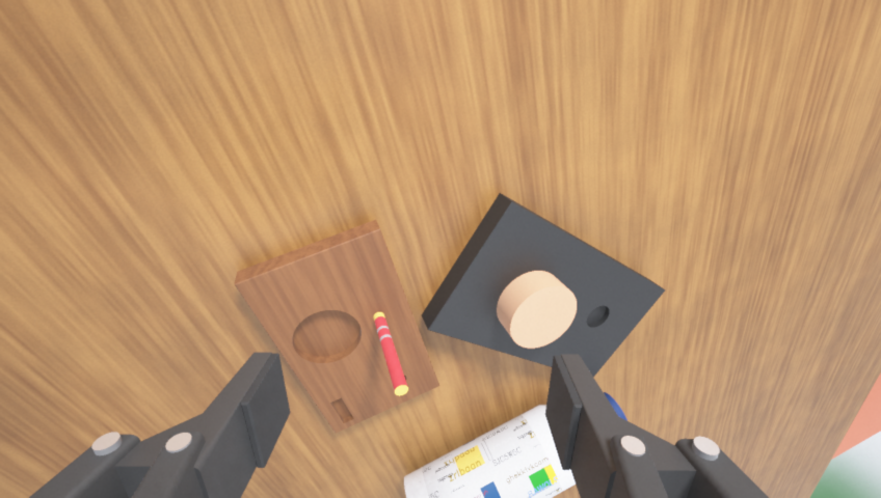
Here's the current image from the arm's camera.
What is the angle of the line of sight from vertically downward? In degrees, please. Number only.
33

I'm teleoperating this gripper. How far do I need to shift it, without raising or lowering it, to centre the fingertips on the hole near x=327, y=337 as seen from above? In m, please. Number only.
0.06

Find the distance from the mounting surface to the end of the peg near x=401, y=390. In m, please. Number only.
0.05

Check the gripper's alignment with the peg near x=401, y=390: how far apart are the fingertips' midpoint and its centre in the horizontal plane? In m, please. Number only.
0.04

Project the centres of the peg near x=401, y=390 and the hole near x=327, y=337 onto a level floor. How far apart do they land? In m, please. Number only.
0.03

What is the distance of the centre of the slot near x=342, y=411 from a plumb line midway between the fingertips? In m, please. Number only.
0.11

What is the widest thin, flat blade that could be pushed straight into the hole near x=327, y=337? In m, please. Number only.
0.04

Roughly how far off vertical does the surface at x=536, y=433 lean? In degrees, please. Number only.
4

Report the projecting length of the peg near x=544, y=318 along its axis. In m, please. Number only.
0.02

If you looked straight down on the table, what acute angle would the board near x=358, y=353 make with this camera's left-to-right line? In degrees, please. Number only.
75

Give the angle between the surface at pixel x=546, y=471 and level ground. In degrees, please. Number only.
37

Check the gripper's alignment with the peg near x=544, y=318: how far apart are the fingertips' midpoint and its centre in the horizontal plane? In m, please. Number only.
0.11

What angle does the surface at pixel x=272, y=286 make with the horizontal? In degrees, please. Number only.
0

